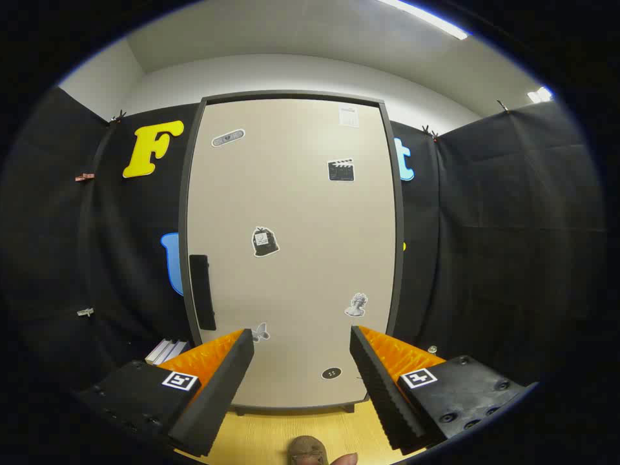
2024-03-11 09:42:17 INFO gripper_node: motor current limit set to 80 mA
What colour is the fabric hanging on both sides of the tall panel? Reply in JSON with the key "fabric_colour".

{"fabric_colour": "black"}

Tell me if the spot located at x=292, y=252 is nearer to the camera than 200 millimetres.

no

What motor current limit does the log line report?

The log line reports a motor current limit of 80 mA.

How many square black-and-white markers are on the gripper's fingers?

Two markers

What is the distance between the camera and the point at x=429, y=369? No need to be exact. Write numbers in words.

sixty-six millimetres

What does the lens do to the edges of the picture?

The wide-angle lens curves the view and leaves the corners black.

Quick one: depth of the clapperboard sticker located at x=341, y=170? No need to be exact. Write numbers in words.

three hundred seventeen millimetres

